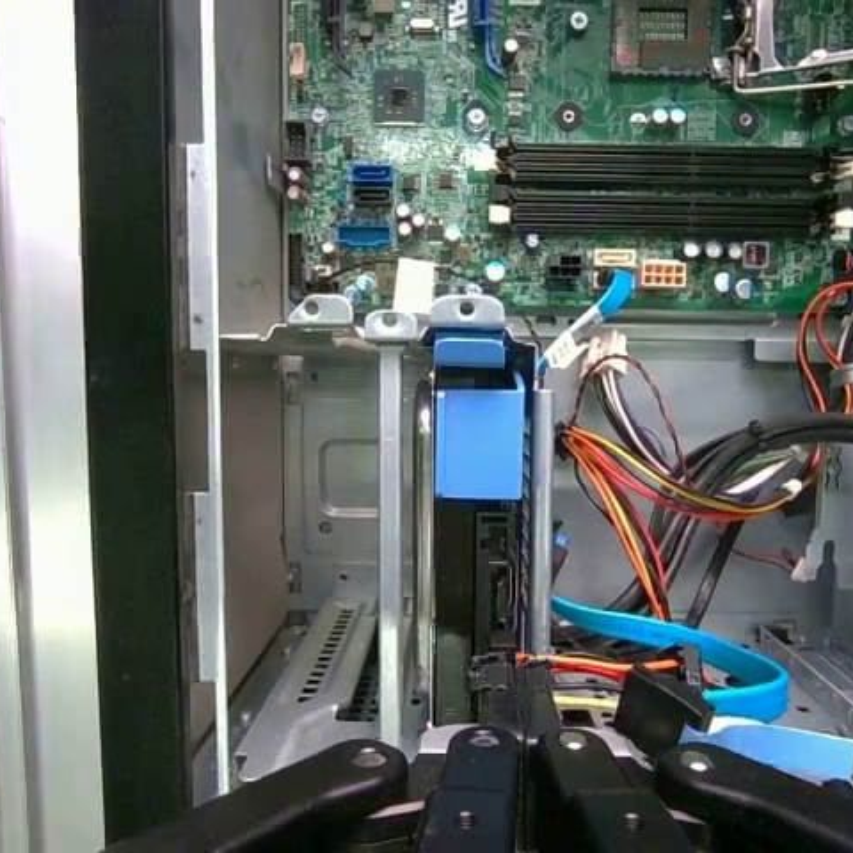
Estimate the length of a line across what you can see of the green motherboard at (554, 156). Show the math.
Actual size ≈ 22.7 cm
Edge pixels: (286, 156), (829, 156)
Size in pixels = 829 - 286 = 543 px
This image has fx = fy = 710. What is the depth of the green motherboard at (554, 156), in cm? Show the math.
Distance from the camera = focal length · actual size / size in pixels = 710 · 22.7 / 543 = 29.7 cm
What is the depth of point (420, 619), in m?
0.181
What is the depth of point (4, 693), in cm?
34.0
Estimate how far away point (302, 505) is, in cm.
32.7
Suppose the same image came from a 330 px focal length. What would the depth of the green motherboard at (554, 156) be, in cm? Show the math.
Distance from the camera = focal length · actual size / size in pixels = 330 · 22.7 / 543 = 13.8 cm
